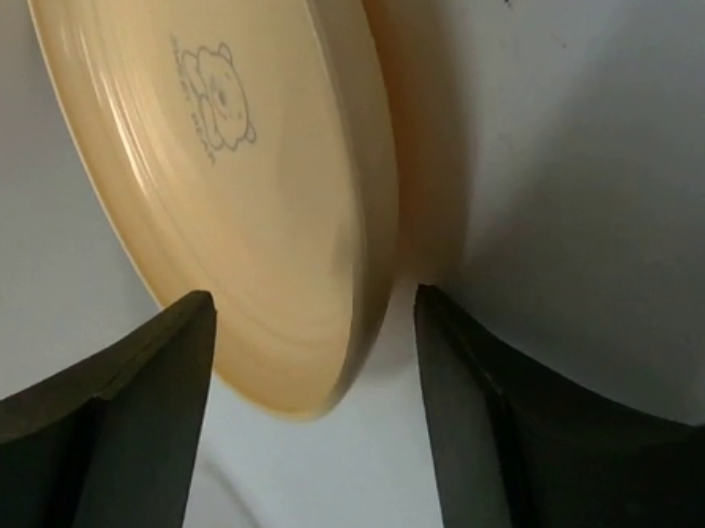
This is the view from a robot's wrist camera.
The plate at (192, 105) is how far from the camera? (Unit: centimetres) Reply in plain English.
That's 20.4 cm.
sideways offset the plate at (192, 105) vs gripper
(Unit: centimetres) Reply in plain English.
It's 4.2 cm to the left.
